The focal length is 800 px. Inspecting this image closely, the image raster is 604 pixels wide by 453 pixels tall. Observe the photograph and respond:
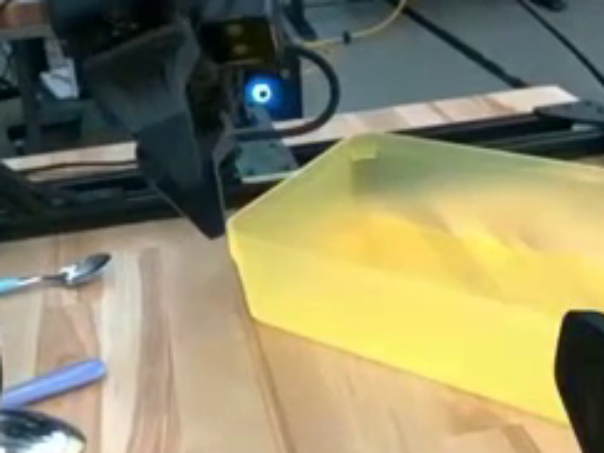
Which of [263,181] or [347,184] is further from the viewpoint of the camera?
[263,181]

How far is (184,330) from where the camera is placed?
0.523 metres

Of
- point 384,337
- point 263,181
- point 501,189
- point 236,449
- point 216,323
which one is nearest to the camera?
point 236,449

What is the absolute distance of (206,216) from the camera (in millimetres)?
446

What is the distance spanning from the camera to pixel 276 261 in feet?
1.601

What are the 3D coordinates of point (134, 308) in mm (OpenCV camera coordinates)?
(-115, 56, 547)

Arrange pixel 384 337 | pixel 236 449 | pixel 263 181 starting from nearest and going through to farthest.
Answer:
pixel 236 449, pixel 384 337, pixel 263 181

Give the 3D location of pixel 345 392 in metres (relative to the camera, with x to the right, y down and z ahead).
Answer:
(0.023, 0.093, 0.461)

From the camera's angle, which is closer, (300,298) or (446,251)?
(300,298)

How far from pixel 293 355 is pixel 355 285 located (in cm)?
6.5

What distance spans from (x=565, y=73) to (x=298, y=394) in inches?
132.32

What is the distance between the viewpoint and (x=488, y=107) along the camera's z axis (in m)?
0.847

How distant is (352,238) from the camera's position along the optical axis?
2.027ft

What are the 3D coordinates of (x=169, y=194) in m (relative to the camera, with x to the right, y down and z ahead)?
(-0.076, -0.018, 0.456)

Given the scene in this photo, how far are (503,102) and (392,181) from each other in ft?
0.885

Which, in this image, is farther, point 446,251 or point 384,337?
point 446,251

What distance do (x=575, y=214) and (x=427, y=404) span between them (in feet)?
0.627

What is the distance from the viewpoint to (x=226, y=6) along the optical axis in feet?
1.502

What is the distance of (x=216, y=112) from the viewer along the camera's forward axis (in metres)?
0.503

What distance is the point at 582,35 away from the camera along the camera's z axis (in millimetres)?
4061

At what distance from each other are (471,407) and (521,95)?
50.1 centimetres

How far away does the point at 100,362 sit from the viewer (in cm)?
48.3

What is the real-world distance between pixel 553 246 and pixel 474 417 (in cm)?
18.2
